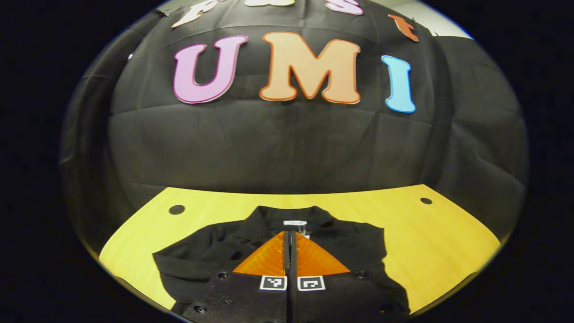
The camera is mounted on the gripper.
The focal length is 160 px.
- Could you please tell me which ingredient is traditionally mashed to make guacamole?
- Ripe avocado.
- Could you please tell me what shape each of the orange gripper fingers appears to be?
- Each orange finger looks roughly triangular.
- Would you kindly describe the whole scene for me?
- A fisheye view shows a yellow wooden tabletop with a black garment lying on it, near a gripper with two orange fingers and black-and-white square markers. Behind the table hangs a dark backdrop decorated with large colourful letters.
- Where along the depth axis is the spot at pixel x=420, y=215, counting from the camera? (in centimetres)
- About 32.6 centimetres from the camera.
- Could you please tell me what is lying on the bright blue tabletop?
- The tabletop is yellow; a black garment.
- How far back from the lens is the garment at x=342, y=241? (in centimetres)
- That's 26.1 centimetres.
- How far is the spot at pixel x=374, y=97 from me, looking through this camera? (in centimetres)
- Roughly 45.2 centimetres from the viewpoint.
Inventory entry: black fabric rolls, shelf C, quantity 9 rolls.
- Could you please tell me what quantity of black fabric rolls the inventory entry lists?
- The entry lists 9 rolls of black fabric.
